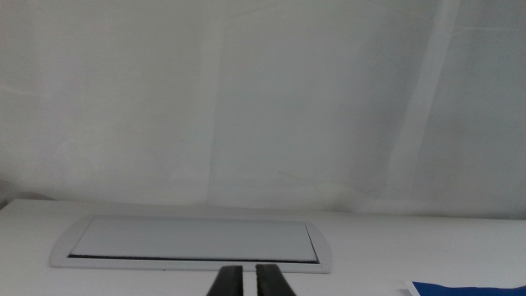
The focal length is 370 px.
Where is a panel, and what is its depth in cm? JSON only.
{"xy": [193, 243], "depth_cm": 48.6}
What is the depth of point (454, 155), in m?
0.595
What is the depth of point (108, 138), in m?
0.547
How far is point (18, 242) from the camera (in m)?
0.463
